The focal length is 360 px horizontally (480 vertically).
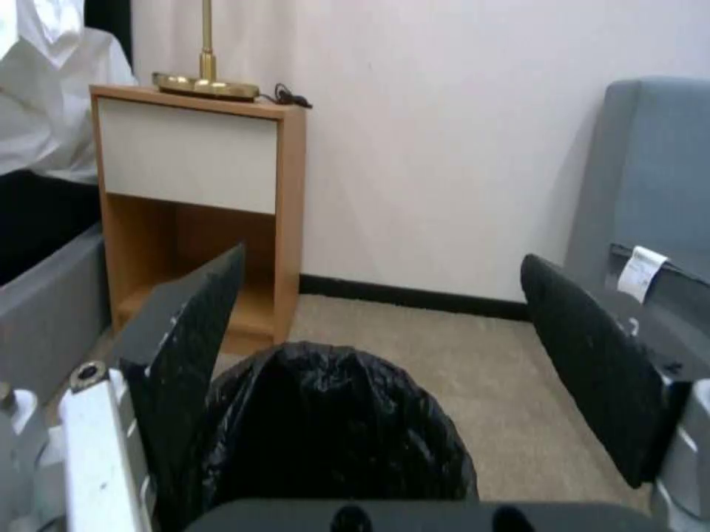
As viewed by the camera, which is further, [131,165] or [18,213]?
[131,165]

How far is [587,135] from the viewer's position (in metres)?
1.032

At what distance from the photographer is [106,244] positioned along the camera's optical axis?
796 mm

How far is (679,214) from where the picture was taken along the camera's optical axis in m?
0.905

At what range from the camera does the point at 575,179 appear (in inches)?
41.93

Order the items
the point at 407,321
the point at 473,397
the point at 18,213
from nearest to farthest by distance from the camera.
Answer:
the point at 18,213 → the point at 473,397 → the point at 407,321

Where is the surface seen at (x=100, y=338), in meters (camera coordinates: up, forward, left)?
(-0.127, 0.835, 0.599)

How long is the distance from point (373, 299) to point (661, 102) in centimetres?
84.0

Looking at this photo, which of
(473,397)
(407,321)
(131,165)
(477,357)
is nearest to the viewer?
(131,165)

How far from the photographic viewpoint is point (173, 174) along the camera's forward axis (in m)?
0.759

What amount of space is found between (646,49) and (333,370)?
1116 mm

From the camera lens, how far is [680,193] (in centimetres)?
90.1

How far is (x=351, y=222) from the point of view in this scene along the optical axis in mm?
1116

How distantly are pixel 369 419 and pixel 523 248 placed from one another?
906mm

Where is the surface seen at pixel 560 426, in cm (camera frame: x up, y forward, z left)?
(-26.7, 80.1, -45.0)

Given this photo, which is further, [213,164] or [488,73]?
[488,73]

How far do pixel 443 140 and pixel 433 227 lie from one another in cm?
19.5

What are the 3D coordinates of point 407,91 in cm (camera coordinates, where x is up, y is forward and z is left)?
(36.9, 102.2, -14.1)

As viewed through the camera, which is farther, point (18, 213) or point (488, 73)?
point (488, 73)

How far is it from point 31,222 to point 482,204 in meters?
1.077

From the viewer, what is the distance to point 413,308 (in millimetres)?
1161

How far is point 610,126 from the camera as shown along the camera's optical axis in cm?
96.9

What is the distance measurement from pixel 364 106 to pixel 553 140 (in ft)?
1.792
